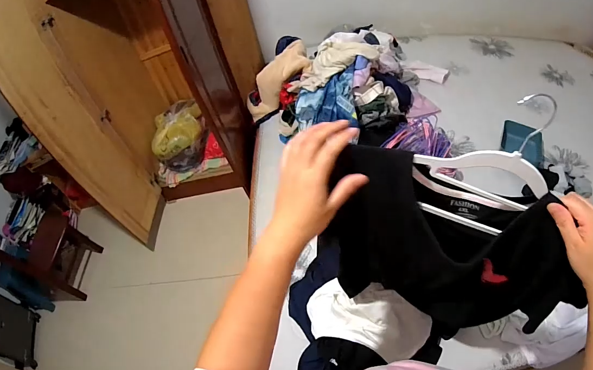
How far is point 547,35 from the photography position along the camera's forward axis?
160.3 cm

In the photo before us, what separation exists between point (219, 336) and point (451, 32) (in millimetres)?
2032

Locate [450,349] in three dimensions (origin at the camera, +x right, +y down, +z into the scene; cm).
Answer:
(43.2, 47.9, 80.6)

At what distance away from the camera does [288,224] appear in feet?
1.262

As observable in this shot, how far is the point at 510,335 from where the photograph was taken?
2.521ft

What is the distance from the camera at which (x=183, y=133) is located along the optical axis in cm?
185.6

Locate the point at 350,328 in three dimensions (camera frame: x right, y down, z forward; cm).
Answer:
(13.6, 38.8, 83.7)

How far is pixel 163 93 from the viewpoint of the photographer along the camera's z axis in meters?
2.032

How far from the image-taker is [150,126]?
1991 mm

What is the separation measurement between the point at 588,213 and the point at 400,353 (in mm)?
686

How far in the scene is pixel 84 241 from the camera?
2252 millimetres

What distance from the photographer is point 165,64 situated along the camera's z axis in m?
1.979

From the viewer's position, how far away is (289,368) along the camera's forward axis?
893 millimetres

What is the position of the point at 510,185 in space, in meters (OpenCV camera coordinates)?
(0.808, -0.016, 1.082)
